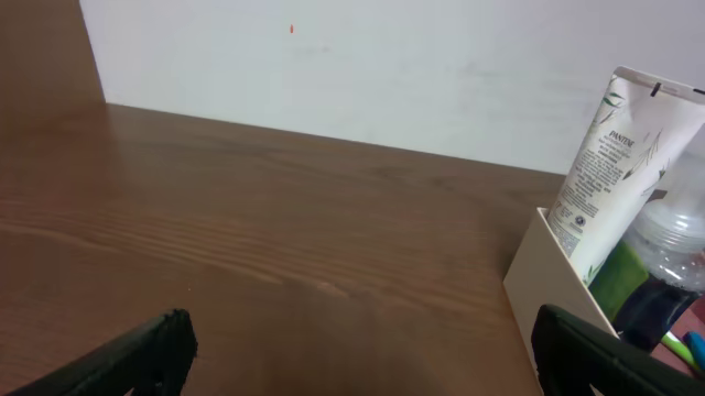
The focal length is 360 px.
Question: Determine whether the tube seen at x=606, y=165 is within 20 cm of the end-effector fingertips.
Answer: No

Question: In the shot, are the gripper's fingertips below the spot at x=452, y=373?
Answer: No

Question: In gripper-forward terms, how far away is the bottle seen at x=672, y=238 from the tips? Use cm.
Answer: About 13.7 cm

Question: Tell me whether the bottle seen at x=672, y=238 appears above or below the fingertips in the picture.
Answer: Above

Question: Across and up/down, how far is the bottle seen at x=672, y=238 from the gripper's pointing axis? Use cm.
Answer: Right by 21.9 cm and down by 5.9 cm

